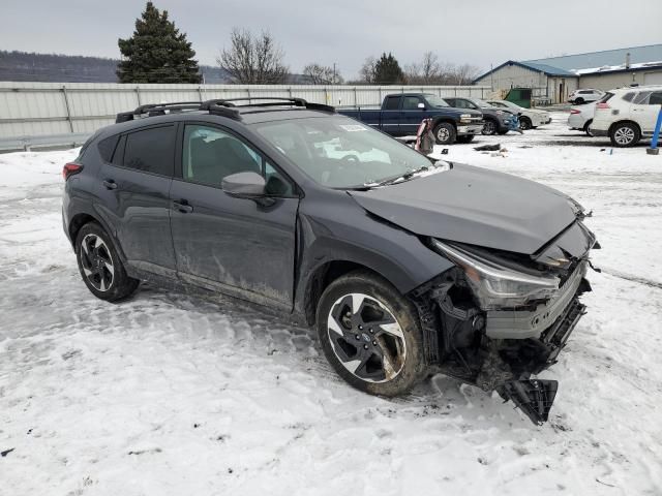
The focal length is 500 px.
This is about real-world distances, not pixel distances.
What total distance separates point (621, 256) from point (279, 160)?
4206 mm

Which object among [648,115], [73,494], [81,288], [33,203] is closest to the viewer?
[73,494]

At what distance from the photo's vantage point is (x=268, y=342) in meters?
3.73

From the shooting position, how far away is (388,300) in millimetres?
2752

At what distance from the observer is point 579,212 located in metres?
3.36

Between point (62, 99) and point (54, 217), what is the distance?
15666 mm

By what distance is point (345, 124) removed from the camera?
4.12 meters

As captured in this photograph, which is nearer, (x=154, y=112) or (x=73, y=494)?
(x=73, y=494)

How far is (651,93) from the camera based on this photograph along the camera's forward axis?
14617 mm

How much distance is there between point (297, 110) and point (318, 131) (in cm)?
47

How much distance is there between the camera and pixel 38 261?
5965 millimetres

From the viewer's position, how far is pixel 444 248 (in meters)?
2.61

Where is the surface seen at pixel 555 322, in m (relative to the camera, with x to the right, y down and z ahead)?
(1.30, 0.43, 2.87)

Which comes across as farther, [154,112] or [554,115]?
[554,115]

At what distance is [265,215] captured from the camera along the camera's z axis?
3.23 meters

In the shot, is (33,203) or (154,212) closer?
(154,212)

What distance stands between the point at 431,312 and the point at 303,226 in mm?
945

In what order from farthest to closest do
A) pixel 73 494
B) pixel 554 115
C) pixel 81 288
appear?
pixel 554 115 → pixel 81 288 → pixel 73 494

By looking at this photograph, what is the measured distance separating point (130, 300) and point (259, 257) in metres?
1.98

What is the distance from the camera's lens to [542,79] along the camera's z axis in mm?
55125

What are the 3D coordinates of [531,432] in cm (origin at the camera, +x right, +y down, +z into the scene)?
(109, 100, 269)

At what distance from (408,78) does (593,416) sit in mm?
77811

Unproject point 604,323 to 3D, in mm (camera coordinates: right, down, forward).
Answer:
(2148, 597, 3887)
